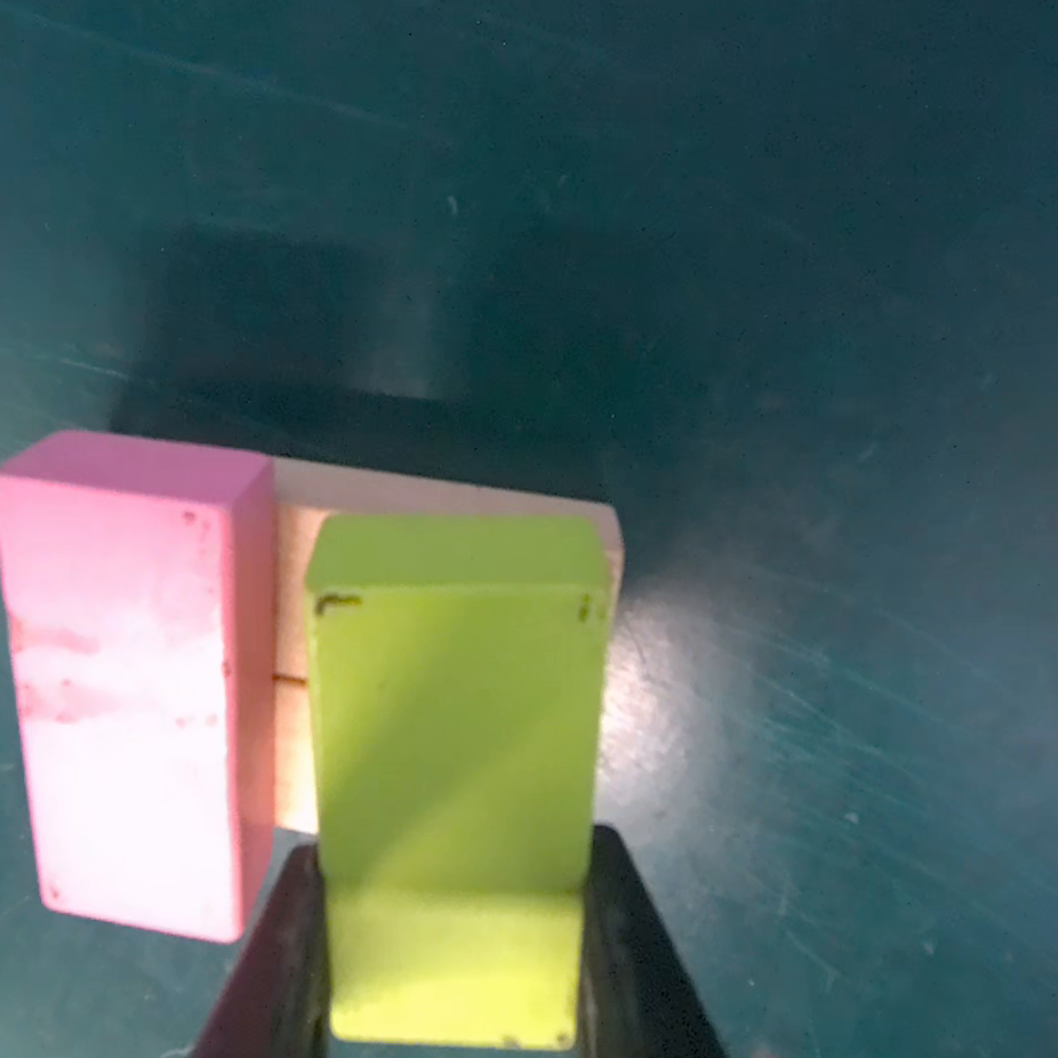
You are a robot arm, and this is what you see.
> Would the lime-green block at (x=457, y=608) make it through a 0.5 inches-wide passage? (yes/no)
No.
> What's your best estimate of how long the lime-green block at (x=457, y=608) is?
2 inches.
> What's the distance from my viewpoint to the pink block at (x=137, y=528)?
3 inches.
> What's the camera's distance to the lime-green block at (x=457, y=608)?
3 inches.
